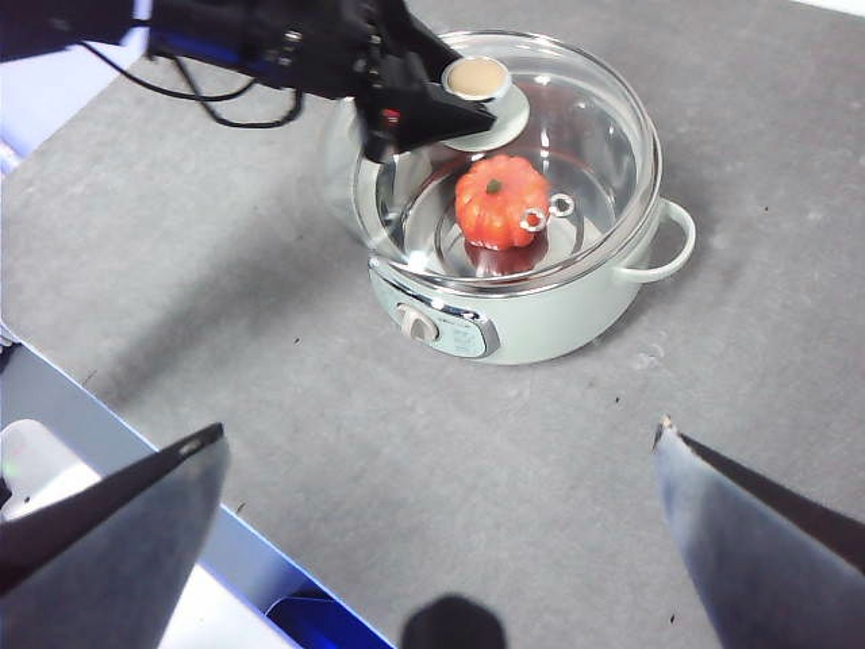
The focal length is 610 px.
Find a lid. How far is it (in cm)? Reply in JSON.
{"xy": [569, 168], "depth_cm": 54.6}
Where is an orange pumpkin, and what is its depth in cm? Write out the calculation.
Location: (503, 185)
Edge pixels: (502, 154), (502, 249)
Apparent size = 249 - 154 = 95 px
True size: about 7.5 cm
Depth = focal length * true size / apparent size = 610 * 7.5 / 95 = 48.2 cm
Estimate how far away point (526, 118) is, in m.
0.442
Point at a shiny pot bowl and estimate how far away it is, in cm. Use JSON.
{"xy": [518, 304], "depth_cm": 42.2}
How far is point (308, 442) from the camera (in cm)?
53.2
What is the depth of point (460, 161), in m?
0.565
